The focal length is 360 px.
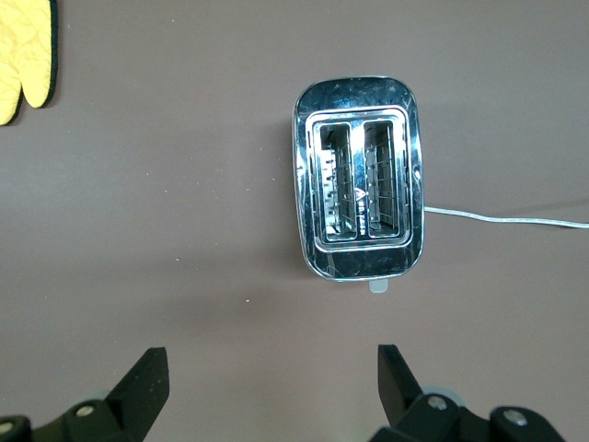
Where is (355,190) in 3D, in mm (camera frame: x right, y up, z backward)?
(71, 39, -431)

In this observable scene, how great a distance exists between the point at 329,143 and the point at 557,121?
418 mm

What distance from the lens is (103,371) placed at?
0.647 metres

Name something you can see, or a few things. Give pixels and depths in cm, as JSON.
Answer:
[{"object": "toaster", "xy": [359, 177], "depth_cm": 43.0}]

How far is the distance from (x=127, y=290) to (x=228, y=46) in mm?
458

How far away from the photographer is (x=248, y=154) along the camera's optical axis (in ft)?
1.993

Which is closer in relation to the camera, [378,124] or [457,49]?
[378,124]

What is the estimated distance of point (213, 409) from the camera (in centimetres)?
65.0

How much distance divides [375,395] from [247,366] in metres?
0.238

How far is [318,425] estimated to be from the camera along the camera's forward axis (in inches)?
25.59

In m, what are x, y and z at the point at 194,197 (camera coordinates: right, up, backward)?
(-0.177, 0.043, -0.616)

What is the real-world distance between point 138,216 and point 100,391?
33.4cm

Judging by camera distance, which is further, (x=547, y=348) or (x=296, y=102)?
(x=547, y=348)

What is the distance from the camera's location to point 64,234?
62.6 centimetres

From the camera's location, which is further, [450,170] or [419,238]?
[450,170]

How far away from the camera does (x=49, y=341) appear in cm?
64.4

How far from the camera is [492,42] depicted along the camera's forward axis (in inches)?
22.94

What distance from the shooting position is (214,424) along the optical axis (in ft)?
2.143
